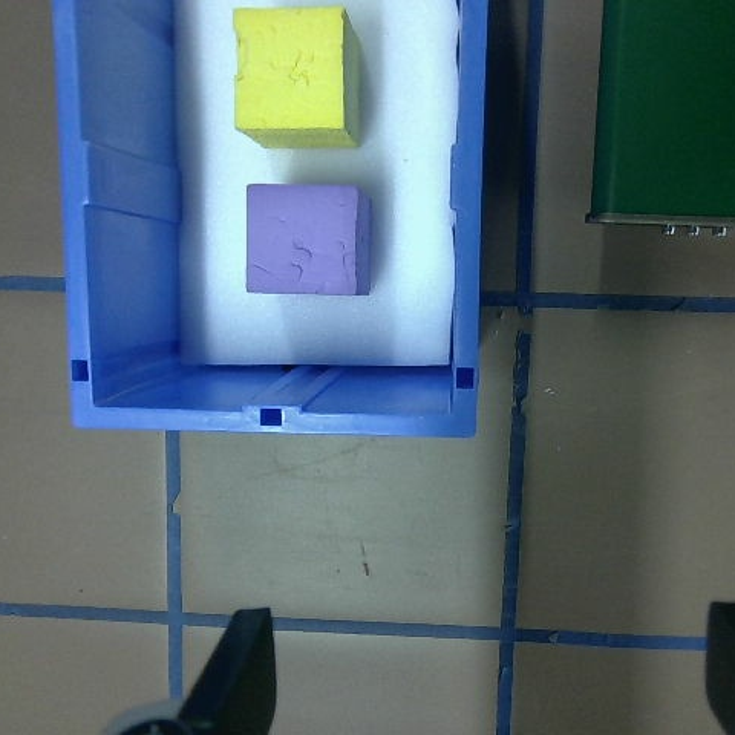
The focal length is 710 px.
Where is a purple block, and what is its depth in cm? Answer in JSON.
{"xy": [307, 241], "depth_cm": 38.3}
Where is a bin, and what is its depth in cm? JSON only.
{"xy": [111, 198], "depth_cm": 36.4}
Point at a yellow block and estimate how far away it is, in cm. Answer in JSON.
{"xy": [294, 74], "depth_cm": 37.2}
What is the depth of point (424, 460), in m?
0.49
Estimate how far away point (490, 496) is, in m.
0.49
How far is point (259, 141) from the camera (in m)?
0.41
